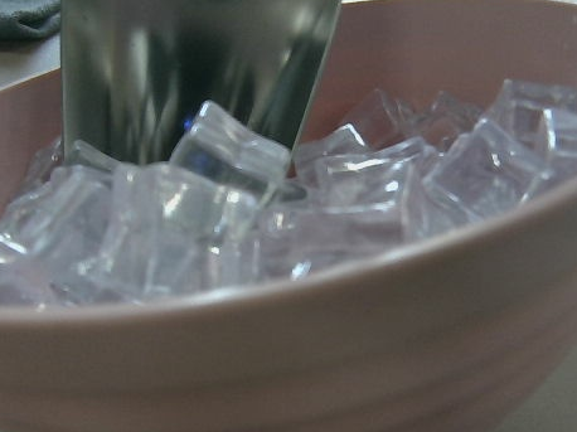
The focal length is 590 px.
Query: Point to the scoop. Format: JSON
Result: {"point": [203, 42]}
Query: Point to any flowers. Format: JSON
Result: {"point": null}
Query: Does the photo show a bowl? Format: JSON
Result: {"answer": true}
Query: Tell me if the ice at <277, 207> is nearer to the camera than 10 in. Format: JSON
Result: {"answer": true}
